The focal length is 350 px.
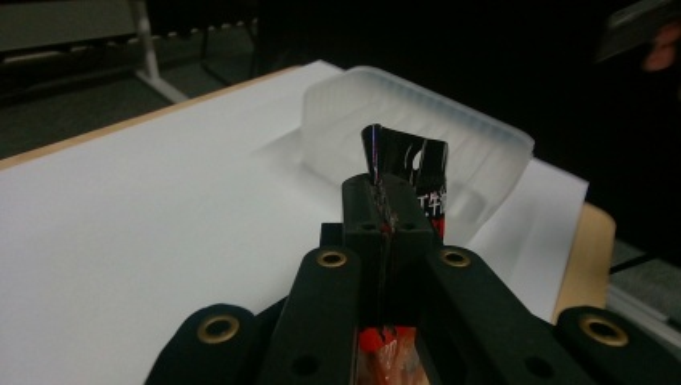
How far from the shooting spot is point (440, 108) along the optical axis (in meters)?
0.418

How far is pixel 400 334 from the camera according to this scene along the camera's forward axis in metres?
0.094

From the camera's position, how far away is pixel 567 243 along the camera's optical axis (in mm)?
397

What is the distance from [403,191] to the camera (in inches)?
3.86

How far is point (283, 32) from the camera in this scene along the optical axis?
144.0 cm

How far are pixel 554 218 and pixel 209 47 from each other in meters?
2.179

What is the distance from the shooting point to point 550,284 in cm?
34.8

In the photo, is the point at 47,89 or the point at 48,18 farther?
the point at 47,89

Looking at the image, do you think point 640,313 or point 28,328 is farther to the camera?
point 640,313

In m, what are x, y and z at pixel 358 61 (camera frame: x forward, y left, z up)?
(1.265, -0.073, 0.475)

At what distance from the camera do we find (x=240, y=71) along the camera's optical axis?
1928mm

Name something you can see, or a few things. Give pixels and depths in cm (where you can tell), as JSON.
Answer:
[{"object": "clear container", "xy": [450, 137]}, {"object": "packet", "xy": [405, 169], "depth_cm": 12.4}]

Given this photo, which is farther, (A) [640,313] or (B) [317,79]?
(A) [640,313]

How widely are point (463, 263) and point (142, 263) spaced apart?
11.62 inches

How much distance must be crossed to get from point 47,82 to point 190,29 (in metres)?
0.860

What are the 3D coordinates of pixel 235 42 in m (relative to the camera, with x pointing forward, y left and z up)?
(2.221, 0.664, 0.960)

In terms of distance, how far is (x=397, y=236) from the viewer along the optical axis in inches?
3.08

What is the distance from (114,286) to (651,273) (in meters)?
1.600
